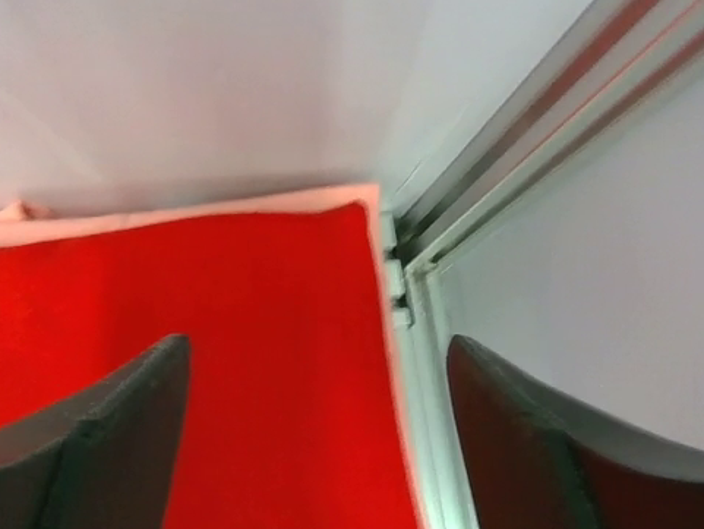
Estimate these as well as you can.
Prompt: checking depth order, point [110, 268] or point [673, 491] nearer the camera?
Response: point [673, 491]

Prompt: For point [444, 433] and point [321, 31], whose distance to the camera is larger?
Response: point [444, 433]

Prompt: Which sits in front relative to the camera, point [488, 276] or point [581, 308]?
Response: point [581, 308]

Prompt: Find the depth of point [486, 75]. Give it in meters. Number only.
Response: 0.223

